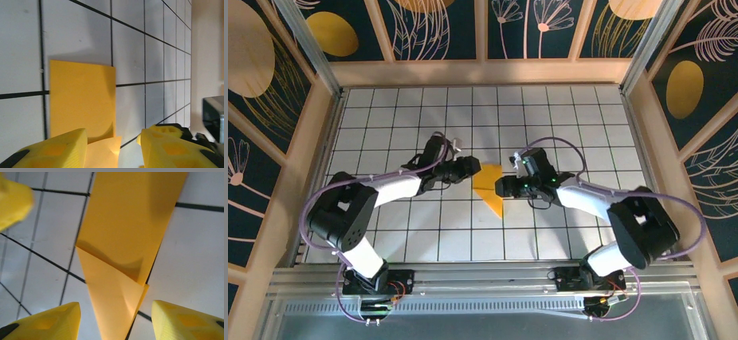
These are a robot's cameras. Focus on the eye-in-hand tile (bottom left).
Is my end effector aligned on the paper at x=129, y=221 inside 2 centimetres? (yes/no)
No.

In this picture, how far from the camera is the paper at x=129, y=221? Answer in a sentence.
The range from the camera to the paper at x=129, y=221 is 13.5 centimetres.

